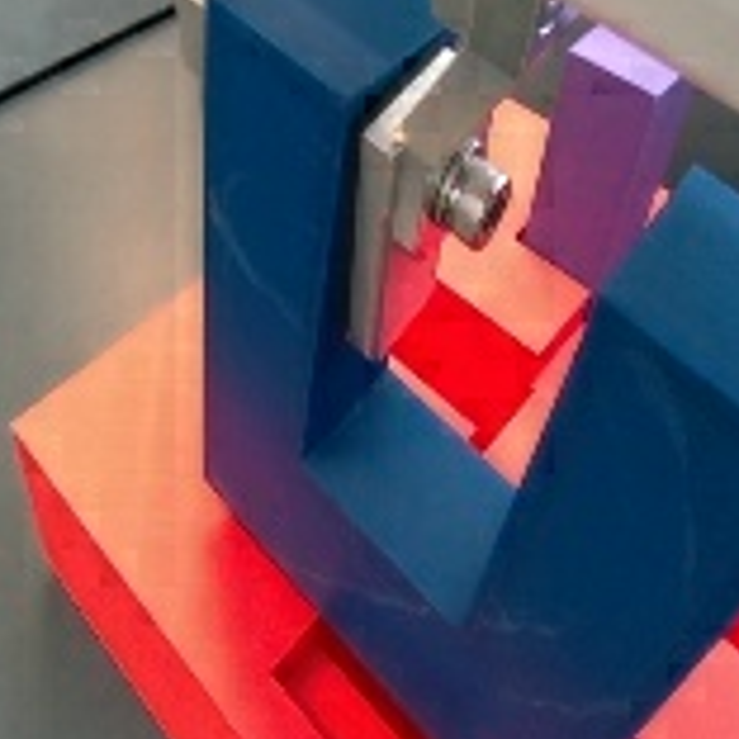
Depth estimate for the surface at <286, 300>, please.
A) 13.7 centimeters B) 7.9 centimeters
A
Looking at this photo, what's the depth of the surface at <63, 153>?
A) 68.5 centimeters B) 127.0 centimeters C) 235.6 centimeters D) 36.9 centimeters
D
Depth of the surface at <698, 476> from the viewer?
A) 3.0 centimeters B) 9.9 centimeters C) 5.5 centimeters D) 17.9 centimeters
B
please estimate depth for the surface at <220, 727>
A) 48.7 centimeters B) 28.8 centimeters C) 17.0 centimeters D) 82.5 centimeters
C
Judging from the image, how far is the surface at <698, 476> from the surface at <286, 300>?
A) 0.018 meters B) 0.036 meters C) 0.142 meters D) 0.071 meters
D
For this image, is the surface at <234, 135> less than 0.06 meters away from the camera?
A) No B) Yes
A
